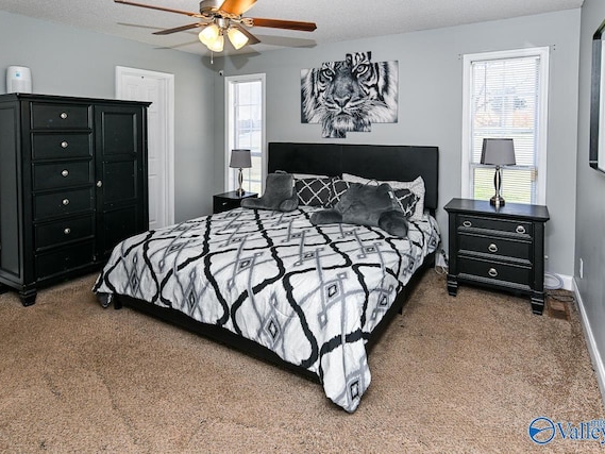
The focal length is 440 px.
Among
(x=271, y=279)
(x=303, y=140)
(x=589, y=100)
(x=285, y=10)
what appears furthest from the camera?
(x=303, y=140)

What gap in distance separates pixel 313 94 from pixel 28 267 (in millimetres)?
3386

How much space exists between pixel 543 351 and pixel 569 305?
39.3 inches

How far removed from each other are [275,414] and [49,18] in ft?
13.0

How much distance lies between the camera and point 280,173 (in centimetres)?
474

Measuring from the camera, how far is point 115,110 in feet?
13.4

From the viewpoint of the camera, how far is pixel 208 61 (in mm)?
5713

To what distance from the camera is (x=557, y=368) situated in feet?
8.64

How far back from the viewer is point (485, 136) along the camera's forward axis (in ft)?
14.1

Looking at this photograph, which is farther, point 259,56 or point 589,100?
point 259,56

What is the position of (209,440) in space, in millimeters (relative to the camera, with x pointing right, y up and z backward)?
(-414, -954, -1973)

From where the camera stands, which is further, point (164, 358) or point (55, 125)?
point (55, 125)

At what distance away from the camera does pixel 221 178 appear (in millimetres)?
6056

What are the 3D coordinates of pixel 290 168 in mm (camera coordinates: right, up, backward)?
(-141, 693, -5256)

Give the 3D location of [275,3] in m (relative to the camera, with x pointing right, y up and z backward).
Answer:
(-0.22, 1.82, -3.61)

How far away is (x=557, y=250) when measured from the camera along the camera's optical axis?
4064mm

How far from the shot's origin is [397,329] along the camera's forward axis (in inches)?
124

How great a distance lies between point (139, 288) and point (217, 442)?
4.85 feet

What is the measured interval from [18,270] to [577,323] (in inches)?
170

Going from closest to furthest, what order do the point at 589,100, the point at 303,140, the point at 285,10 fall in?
1. the point at 589,100
2. the point at 285,10
3. the point at 303,140

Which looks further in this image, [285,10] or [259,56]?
[259,56]

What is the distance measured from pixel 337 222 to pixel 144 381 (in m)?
2.02

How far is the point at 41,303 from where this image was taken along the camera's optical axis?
3.56 metres
